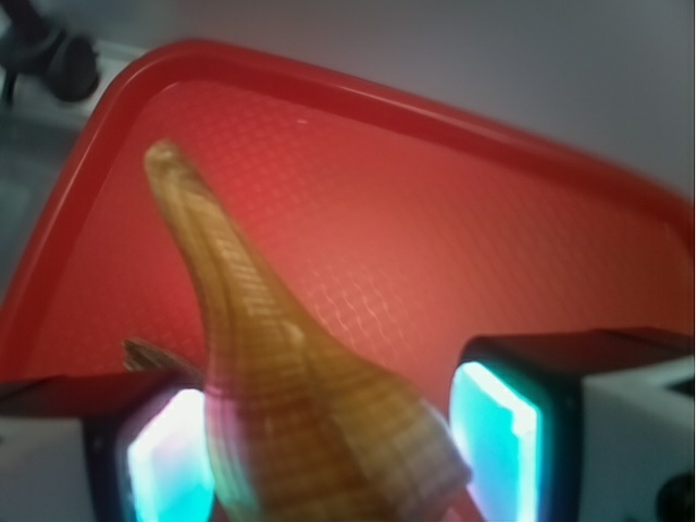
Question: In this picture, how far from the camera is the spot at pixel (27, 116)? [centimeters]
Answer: 21.9 centimeters

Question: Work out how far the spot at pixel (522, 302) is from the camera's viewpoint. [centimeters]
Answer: 18.7 centimeters

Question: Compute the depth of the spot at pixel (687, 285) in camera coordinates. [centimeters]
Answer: 19.4 centimeters

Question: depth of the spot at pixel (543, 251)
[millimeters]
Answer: 194 millimeters

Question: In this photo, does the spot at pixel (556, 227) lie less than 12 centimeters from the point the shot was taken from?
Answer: no

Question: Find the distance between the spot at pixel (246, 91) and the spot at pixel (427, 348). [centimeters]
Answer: 17.6 centimeters

